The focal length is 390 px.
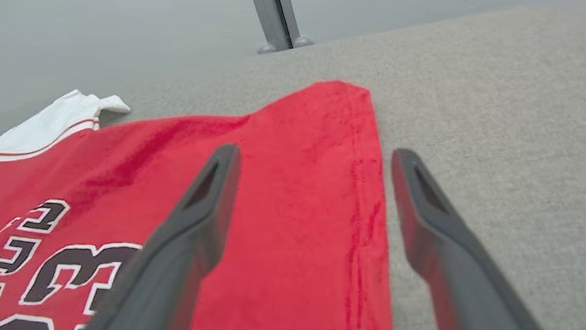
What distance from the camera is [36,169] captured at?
331 millimetres

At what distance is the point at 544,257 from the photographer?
0.178 metres

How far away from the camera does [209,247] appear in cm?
8.6

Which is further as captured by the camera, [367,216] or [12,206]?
[12,206]

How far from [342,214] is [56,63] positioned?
809 mm

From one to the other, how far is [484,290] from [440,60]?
0.295 metres

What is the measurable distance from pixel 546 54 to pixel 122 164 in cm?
33.7

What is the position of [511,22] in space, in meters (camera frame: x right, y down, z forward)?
(0.210, -0.137, 0.345)

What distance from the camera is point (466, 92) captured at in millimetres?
277

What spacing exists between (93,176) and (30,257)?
0.063 m

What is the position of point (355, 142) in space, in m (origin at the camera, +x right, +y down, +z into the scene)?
(0.041, -0.015, 0.249)

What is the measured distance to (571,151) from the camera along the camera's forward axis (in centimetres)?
21.5

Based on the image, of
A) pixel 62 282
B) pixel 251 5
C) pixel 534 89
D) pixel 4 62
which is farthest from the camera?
pixel 4 62

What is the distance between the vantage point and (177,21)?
70.2cm

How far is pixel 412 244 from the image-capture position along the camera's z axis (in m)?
0.085

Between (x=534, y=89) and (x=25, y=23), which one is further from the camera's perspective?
(x=25, y=23)

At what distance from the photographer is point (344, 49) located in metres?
0.386

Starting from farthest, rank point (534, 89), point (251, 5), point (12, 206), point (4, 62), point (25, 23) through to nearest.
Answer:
point (4, 62) → point (25, 23) → point (251, 5) → point (12, 206) → point (534, 89)

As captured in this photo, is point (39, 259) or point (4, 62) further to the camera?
point (4, 62)

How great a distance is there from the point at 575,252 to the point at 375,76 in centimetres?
20.1

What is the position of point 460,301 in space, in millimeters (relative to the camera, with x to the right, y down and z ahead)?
(29, 24, 66)

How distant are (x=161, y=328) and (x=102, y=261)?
0.660 feet

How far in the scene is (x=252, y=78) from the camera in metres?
0.382
